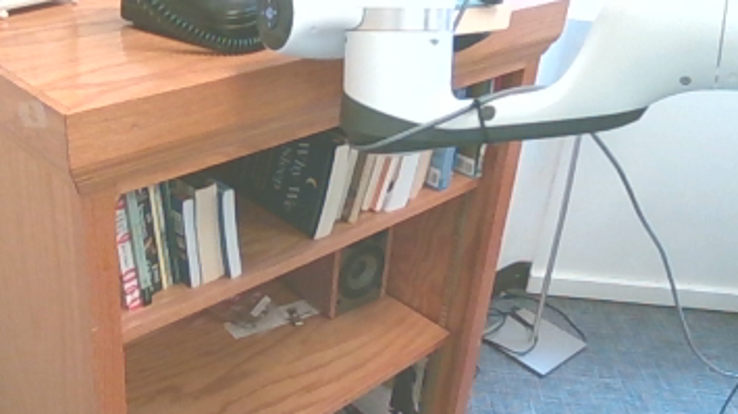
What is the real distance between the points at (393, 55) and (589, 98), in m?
0.161
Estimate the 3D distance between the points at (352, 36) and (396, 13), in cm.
4.7
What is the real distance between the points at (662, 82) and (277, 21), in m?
0.321
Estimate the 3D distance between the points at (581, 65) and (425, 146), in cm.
14.5
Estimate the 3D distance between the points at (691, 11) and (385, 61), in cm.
23.4
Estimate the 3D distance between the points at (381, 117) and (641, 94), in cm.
20.5
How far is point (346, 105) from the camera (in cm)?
75.2
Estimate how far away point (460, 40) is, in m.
0.959
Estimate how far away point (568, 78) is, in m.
0.656
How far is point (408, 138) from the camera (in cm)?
72.4
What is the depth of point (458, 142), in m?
0.718
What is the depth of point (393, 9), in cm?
70.4
